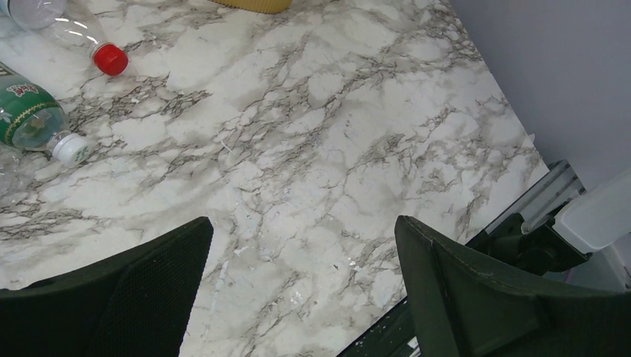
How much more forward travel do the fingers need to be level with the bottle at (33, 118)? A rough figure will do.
approximately 6 inches
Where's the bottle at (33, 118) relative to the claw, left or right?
left
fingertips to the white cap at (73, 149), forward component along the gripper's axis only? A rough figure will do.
approximately 6 inches
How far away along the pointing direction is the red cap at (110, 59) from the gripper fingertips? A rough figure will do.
approximately 10 inches
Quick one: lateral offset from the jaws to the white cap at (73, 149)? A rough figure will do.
left by 9 inches
